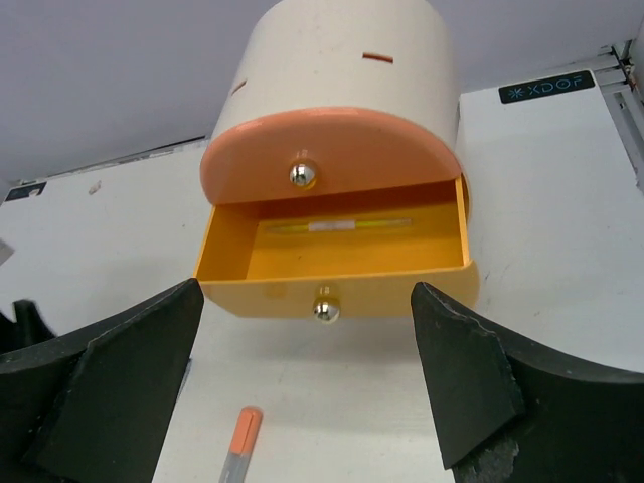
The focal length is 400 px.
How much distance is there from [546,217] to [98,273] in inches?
25.24

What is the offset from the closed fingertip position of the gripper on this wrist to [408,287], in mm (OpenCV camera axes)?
(68, 12, 133)

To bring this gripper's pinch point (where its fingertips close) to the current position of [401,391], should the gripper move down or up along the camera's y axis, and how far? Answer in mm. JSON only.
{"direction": "down", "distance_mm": 128}

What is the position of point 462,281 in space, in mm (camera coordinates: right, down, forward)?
(95, 23, 266)

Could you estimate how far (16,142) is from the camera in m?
0.774

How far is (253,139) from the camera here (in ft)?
0.912

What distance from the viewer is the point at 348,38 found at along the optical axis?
0.291 meters

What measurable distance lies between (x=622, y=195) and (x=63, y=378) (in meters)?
0.513

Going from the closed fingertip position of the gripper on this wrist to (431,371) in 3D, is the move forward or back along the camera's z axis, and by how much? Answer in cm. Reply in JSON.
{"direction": "back", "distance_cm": 2.3}

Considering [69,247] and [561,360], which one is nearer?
[561,360]

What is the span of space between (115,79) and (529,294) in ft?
2.238

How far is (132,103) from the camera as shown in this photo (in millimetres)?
678

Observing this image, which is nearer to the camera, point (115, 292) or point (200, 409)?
point (200, 409)

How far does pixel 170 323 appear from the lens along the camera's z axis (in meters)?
0.121

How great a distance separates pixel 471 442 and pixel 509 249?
0.379 meters

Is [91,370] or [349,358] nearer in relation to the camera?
[91,370]

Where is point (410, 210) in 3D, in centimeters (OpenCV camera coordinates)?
(8.4, -3.5, 37.7)

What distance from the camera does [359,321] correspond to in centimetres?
44.4

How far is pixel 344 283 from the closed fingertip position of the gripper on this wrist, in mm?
140

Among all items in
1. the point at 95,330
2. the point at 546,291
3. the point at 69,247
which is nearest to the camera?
the point at 95,330

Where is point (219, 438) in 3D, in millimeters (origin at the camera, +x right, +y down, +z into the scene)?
(-112, 209, 429)

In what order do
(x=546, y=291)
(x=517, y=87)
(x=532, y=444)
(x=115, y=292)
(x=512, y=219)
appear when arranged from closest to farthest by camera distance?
(x=532, y=444) < (x=546, y=291) < (x=512, y=219) < (x=517, y=87) < (x=115, y=292)

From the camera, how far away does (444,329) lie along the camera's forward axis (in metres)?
0.113

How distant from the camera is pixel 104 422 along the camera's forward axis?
0.277ft

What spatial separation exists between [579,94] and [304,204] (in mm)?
388

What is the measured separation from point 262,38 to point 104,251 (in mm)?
474

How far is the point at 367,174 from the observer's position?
0.961ft
